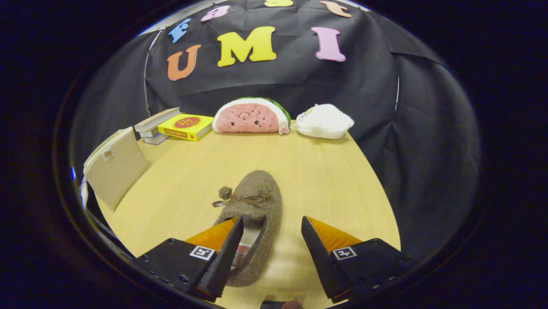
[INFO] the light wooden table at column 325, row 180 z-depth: 31.6cm
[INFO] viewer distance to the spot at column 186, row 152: 40.4cm
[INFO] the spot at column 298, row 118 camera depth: 50.8cm
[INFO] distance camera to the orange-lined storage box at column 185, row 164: Can't see any orange-lined storage box
